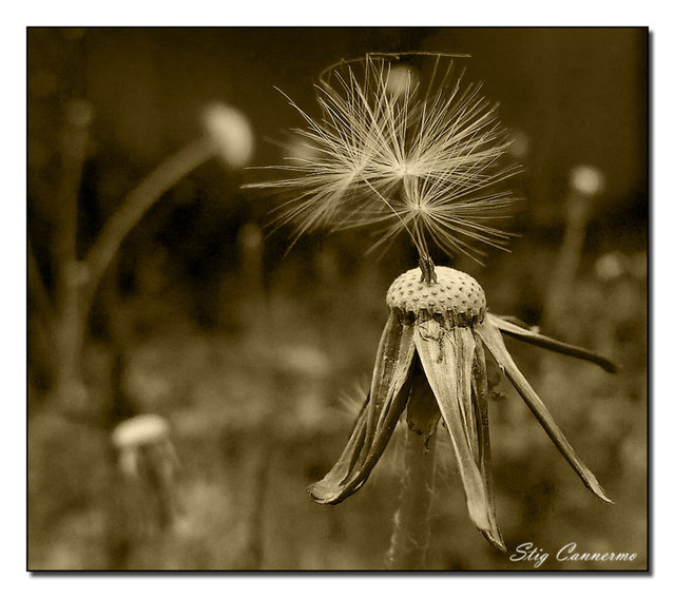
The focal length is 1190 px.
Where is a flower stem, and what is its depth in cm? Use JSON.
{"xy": [413, 505], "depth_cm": 11.3}
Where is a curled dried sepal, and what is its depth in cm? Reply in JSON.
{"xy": [484, 438], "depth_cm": 10.2}
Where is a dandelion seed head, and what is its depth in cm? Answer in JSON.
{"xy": [401, 156], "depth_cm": 11.2}
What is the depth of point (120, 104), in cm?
12.4
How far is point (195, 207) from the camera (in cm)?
12.4
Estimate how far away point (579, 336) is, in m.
0.124
